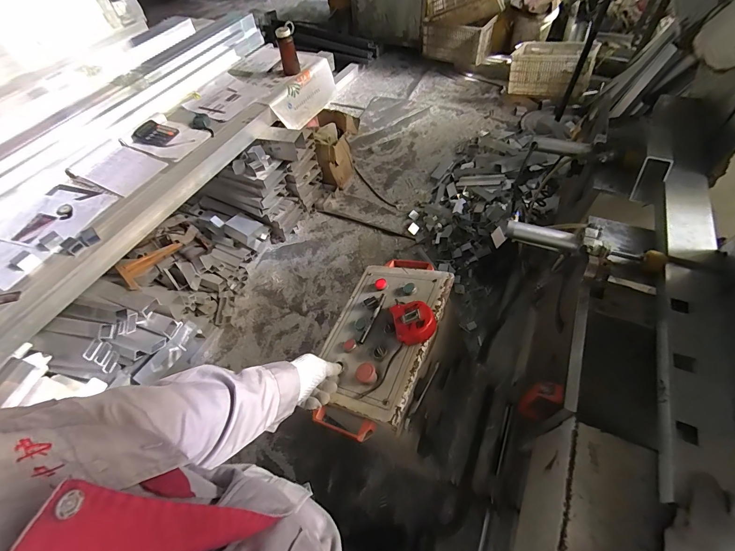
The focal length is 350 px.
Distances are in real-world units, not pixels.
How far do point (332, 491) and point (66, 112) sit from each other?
1.93 m

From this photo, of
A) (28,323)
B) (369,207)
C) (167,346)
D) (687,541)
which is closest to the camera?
(687,541)

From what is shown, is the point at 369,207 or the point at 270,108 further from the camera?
the point at 369,207

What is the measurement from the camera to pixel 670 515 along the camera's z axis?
1.512 ft

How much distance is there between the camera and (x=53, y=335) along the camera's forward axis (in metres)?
1.26

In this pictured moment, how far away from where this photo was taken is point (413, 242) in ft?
6.13

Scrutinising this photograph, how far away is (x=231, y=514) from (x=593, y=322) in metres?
0.66

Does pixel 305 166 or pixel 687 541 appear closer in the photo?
pixel 687 541

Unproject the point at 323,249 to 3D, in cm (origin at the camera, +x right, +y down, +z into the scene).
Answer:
(-24.1, -14.1, 188.9)

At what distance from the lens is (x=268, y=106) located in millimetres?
1562

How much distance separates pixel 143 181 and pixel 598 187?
57.99 inches

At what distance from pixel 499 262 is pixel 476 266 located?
0.371 ft

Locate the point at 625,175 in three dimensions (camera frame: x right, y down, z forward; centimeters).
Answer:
(61.9, -24.1, 83.3)

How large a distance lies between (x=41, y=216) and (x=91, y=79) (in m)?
0.96

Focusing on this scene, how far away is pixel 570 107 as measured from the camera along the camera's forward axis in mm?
2265

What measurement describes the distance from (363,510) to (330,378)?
84.3cm

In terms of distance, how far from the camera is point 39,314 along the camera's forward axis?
1002 millimetres

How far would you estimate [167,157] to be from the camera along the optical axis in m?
1.37

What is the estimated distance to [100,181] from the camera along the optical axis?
129.2cm

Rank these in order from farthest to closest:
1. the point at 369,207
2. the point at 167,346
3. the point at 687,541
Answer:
the point at 369,207 > the point at 167,346 > the point at 687,541

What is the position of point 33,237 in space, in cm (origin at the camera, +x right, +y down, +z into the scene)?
(-111.4, -12.7, 115.6)

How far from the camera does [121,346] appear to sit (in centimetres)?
135.9

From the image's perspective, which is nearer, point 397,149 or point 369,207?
point 369,207
